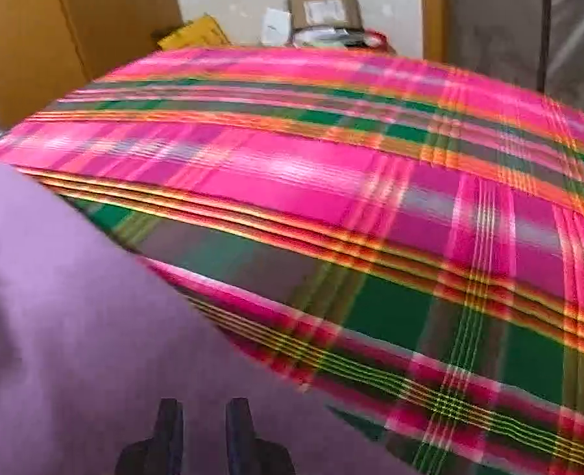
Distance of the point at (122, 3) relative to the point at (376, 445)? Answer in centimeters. 147.2 cm.
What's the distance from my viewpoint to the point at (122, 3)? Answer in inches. 44.9 in.
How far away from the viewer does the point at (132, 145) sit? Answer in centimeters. 34.3 cm.
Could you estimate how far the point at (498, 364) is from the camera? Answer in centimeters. 15.8 cm.
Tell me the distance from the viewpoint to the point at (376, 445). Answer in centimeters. 12.4 cm.
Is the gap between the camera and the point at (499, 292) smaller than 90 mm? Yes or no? No.
